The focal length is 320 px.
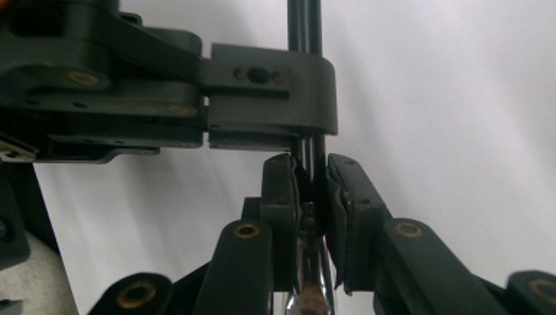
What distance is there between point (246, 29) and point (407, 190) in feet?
0.392

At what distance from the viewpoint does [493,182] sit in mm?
147

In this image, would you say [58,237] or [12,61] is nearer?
[12,61]

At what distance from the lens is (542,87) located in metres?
0.148

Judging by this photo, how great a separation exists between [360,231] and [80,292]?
167 mm

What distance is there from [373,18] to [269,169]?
0.117 meters

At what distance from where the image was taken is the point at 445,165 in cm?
15.1

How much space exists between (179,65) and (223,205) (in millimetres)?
102

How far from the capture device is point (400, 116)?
156 mm

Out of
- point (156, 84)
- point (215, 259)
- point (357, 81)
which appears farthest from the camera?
point (357, 81)

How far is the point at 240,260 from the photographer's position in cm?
6.0

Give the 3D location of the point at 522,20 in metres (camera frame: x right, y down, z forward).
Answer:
(0.121, -0.067, 0.153)

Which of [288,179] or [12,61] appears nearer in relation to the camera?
[12,61]

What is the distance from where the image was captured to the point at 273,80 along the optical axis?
0.238 feet

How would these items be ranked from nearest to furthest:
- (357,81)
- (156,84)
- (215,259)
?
(215,259) < (156,84) < (357,81)

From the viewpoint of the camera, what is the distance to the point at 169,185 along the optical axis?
16.9 cm

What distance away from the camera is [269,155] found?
0.164 meters

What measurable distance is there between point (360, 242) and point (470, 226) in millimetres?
103

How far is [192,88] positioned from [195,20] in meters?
0.124

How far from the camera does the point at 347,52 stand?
0.163m

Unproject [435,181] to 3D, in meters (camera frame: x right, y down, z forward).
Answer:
(0.076, 0.012, 0.151)

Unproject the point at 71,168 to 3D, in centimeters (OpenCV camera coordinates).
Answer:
(-11.6, 0.6, 17.7)
